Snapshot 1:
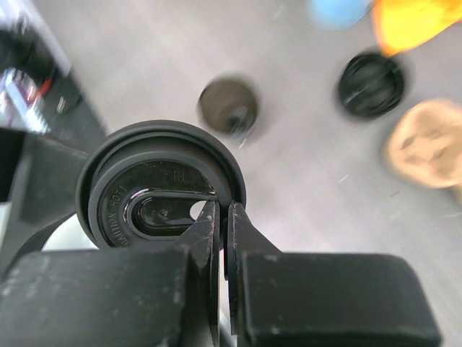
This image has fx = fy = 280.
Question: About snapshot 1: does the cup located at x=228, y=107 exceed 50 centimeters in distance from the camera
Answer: No

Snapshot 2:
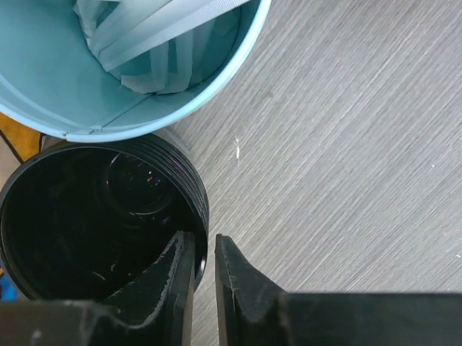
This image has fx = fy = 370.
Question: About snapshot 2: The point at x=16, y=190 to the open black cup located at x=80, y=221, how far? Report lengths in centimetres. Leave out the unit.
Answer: 5.0

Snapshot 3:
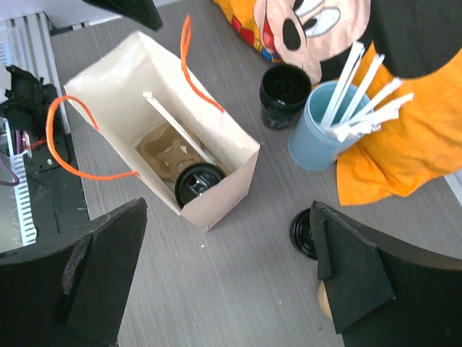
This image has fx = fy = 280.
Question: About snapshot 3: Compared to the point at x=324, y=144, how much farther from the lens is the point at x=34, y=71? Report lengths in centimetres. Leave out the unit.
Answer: 17.6

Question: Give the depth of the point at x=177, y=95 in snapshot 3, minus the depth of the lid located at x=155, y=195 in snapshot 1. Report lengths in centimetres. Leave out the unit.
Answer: 26.6

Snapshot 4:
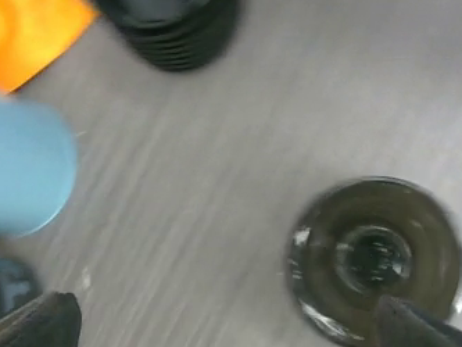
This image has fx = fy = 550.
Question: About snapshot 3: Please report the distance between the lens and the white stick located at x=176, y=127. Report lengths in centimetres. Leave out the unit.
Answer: 47.1

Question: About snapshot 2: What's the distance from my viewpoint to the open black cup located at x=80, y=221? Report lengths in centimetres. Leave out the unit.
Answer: 19.3

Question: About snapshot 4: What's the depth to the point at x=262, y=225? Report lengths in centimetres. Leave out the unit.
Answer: 37.6

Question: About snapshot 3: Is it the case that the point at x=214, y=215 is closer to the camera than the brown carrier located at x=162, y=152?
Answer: Yes

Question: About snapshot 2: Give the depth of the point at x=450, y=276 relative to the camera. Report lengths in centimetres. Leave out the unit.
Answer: 31.2

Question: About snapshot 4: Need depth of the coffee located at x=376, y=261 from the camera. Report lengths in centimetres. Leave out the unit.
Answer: 35.0

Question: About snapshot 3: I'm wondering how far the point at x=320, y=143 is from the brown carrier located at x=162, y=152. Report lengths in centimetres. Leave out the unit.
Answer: 29.6

